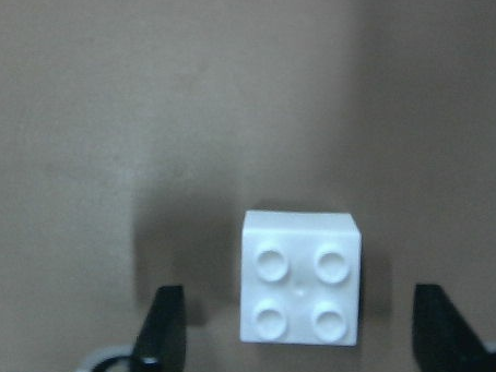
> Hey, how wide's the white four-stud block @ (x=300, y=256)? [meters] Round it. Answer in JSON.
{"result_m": 0.03}
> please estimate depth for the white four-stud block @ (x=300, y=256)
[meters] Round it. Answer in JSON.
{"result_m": 0.14}
